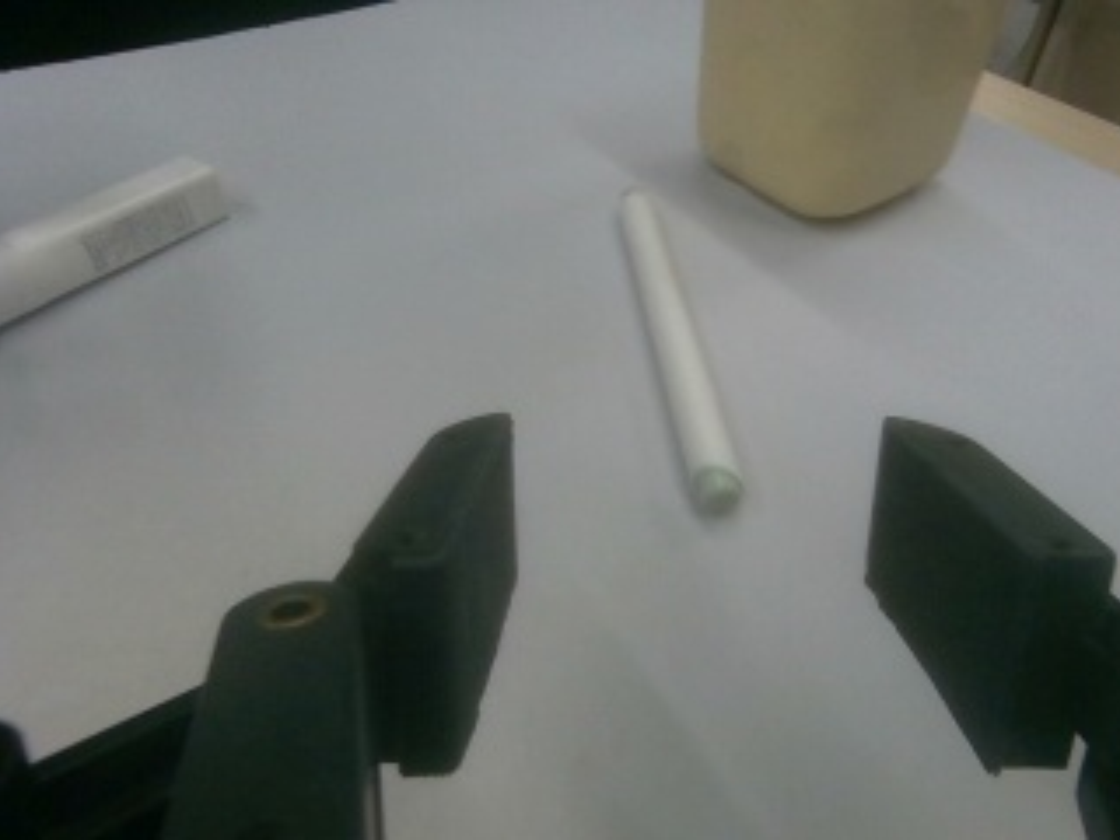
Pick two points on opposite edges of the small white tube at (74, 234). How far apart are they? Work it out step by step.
Real span ≈ 2.3 cm
Endpoints: (64, 208), (91, 276)
Span in pixels = √((91 − 64)² + (276 − 208)²) = 73 px
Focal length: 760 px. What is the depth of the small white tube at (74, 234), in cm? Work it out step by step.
Distance from the camera = focal length × real span / span in pixels = 760 × 2.3 / 73 = 23.9 cm
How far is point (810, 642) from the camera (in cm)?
17.0
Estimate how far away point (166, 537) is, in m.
0.19
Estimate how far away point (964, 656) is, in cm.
8.0
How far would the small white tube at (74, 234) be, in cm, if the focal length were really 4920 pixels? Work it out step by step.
Distance from the camera = focal length × real span / span in pixels = 4920 × 2.3 / 73 = 155.0 cm
